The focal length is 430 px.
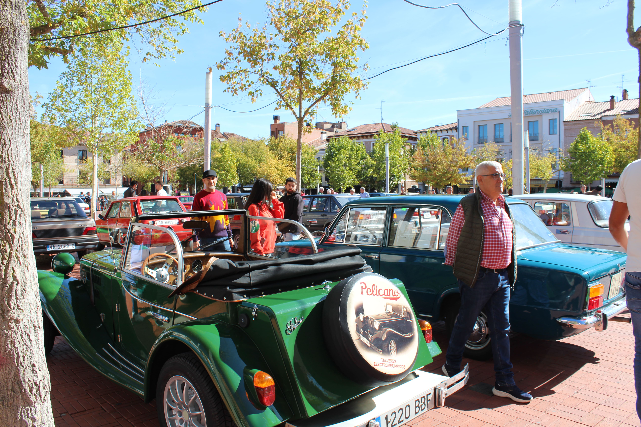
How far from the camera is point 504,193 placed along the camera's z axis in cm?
1770

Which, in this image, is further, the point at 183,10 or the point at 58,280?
the point at 183,10

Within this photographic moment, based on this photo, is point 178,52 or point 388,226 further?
point 178,52

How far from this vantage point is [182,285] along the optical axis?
2705 mm

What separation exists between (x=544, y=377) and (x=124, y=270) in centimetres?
383

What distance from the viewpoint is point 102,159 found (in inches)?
901

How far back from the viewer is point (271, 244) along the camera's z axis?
459 centimetres

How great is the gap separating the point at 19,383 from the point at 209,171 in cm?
428

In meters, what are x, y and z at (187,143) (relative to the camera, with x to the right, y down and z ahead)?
(-11.72, -6.22, 38.09)

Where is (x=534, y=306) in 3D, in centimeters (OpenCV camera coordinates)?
(190, 83, 384)

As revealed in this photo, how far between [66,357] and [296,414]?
3394 mm

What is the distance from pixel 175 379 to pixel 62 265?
260 centimetres

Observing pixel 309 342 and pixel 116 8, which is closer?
pixel 309 342

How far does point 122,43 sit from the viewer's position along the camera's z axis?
11.4 m

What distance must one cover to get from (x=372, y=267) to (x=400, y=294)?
7.63 feet

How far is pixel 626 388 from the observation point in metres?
3.73

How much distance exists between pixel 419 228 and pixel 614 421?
2379 millimetres

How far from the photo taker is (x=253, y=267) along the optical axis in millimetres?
2646

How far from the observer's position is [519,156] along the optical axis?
916 cm

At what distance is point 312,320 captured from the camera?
8.14 feet

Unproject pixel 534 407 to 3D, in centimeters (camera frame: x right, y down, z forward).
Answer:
(169, 153, 341)

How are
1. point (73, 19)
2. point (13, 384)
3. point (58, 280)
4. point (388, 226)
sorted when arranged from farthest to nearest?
point (73, 19)
point (388, 226)
point (58, 280)
point (13, 384)

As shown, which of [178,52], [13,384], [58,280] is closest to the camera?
[13,384]
